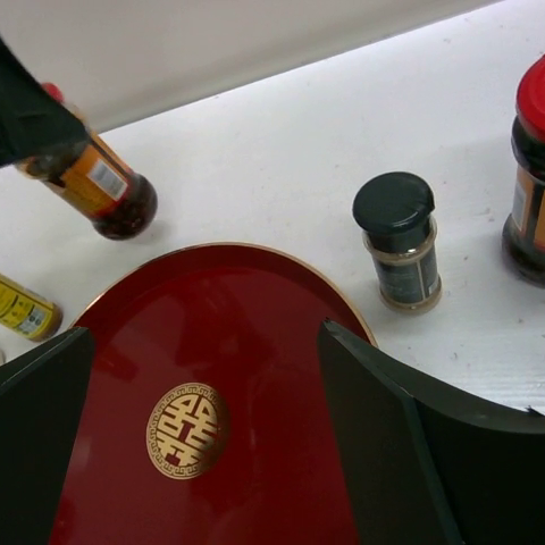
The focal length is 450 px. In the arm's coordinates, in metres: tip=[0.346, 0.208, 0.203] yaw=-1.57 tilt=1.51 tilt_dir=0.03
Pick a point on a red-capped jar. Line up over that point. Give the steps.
Red-capped jar: at (541, 235)
Where the gripper would land: (338, 456)
Offset right in the picture ~ 0.140 m
Offset up in the picture ~ 0.086 m
Picture right, in the arm's axes = (cos(yaw), sin(yaw)) = (cos(-1.57), sin(-1.57)) = (0.001, -1.000)
Picture up, in the arm's axes = (-sin(yaw), cos(yaw)) = (1.000, 0.001)
Move = offset right * picture right + offset up * picture up = 0.140 * (0.001, -1.000) + 0.086 * (1.000, 0.001) = (0.086, -0.140) m
Target = tip + move = (0.346, 0.208) + (0.086, -0.140) = (0.432, 0.068) m
Distance to move = sqrt(0.086**2 + (-0.140)**2) = 0.164 m
Lined up before moving (within 0.02 m)? 0.164 >= 0.02, so no
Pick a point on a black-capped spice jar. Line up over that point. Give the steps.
Black-capped spice jar: at (394, 203)
Where the gripper would land: (338, 456)
Offset right in the picture ~ 0.072 m
Offset up in the picture ~ 0.096 m
Picture right, in the arm's axes = (cos(yaw), sin(yaw)) = (cos(-1.57), sin(-1.57)) = (0.001, -1.000)
Picture up, in the arm's axes = (-sin(yaw), cos(yaw)) = (1.000, 0.001)
Move = offset right * picture right + offset up * picture up = 0.072 * (0.001, -1.000) + 0.096 * (1.000, 0.001) = (0.096, -0.072) m
Target = tip + move = (0.346, 0.208) + (0.096, -0.072) = (0.442, 0.136) m
Distance to move = sqrt(0.096**2 + (-0.072)**2) = 0.120 m
Lined up before moving (within 0.02 m)? 0.120 >= 0.02, so no
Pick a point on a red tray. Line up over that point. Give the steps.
Red tray: at (206, 445)
Where the gripper would land: (338, 456)
Offset right in the picture ~ -0.092 m
Offset up in the picture ~ 0.017 m
Picture right, in the arm's axes = (cos(yaw), sin(yaw)) = (cos(-1.57), sin(-1.57)) = (0.001, -1.000)
Picture up, in the arm's axes = (-sin(yaw), cos(yaw)) = (1.000, 0.001)
Move = offset right * picture right + offset up * picture up = -0.092 * (0.001, -1.000) + 0.017 * (1.000, 0.001) = (0.017, 0.092) m
Target = tip + move = (0.346, 0.208) + (0.017, 0.092) = (0.363, 0.300) m
Distance to move = sqrt(0.017**2 + 0.092**2) = 0.094 m
Lined up before moving (within 0.02 m)? 0.094 >= 0.02, so no
